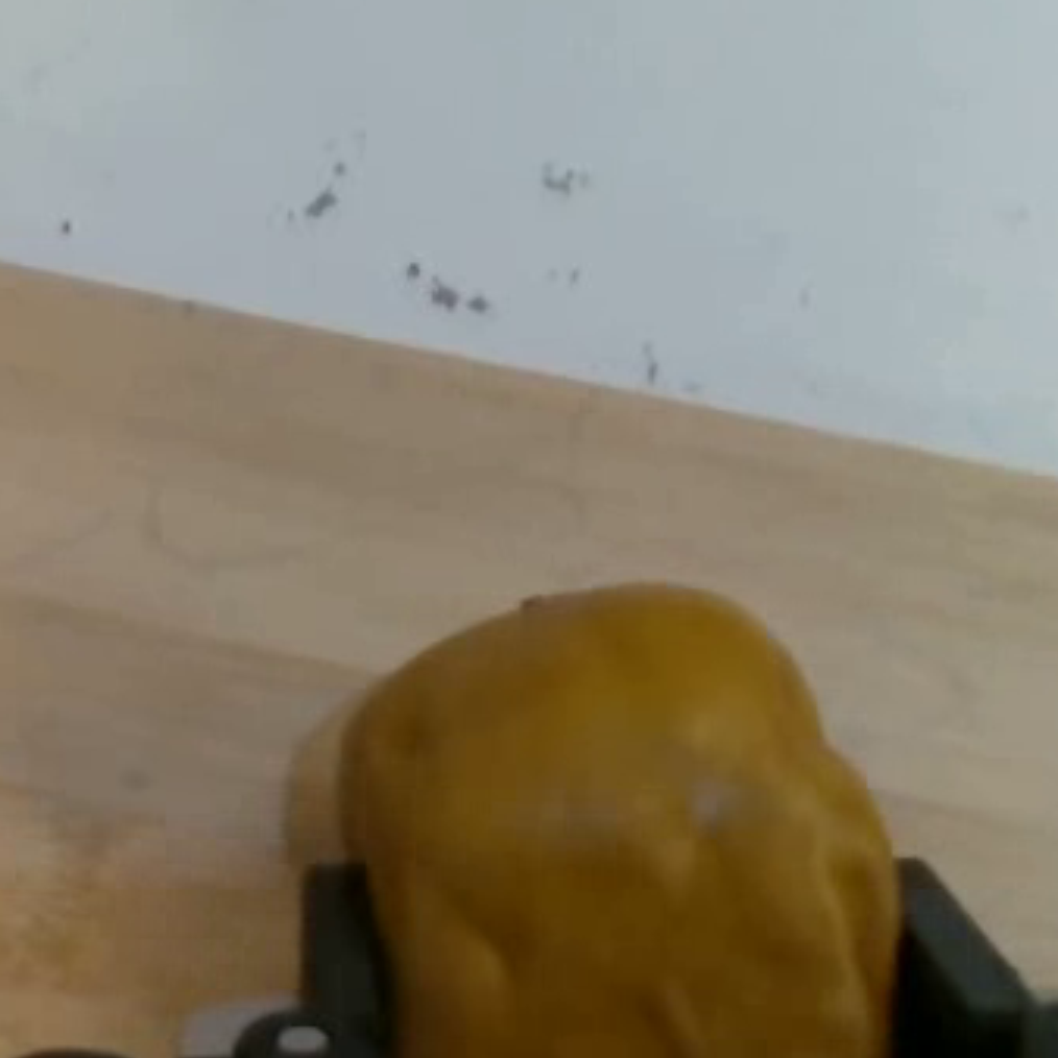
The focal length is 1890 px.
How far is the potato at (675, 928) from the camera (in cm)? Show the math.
True size ≈ 4.4 cm
Edges: (391, 961), (901, 902)
Size in the image = √((901 − 391)² + (961 − 902)²) = 513 px
Depth = focal length × true size ÷ size in the image = 1890 × 4.4 ÷ 513 = 16.2 cm
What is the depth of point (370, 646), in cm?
24.2
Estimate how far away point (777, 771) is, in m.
0.166
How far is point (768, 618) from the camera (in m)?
0.241
